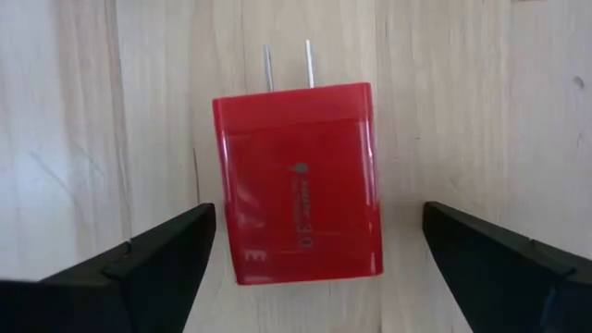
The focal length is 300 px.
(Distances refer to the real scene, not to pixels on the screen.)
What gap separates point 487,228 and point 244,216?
0.066 meters

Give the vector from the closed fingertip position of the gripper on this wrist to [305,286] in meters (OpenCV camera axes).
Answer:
(-0.006, 0.029, 0.007)

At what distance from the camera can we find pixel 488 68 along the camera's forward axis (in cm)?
10.5

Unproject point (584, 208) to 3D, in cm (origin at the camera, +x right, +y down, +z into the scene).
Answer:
(10.5, 1.6, 10.8)

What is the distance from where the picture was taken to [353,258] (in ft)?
0.273

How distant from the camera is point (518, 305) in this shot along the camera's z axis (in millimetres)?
67

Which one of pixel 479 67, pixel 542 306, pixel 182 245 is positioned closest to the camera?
pixel 542 306

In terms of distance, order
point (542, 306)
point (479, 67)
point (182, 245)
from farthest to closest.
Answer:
1. point (479, 67)
2. point (182, 245)
3. point (542, 306)

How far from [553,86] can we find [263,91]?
0.103m

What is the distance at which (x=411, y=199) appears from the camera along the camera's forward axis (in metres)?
0.111

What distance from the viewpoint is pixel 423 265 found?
11.3 cm

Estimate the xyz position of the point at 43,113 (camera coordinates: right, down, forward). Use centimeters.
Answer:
(-9.8, -2.0, 11.6)

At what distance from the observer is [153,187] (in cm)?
11.6

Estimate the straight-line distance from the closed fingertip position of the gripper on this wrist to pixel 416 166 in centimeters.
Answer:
3.8

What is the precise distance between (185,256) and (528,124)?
12.3 centimetres

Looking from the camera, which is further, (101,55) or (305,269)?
(101,55)

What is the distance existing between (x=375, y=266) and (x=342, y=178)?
2.7cm

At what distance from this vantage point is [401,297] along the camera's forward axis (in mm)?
114

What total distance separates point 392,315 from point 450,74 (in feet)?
0.304

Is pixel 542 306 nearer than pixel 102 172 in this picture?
Yes

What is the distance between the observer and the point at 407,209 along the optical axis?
111mm

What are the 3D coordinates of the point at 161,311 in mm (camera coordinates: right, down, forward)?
(-32, 36, 72)

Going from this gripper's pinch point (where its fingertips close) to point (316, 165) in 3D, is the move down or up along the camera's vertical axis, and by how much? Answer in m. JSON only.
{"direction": "up", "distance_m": 0.018}

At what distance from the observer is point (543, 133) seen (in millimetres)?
106

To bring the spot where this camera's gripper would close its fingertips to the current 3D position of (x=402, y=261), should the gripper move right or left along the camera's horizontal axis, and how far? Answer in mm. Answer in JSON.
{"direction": "right", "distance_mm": 30}

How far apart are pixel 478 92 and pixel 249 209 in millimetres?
90

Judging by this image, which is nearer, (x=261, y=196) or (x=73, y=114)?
(x=261, y=196)
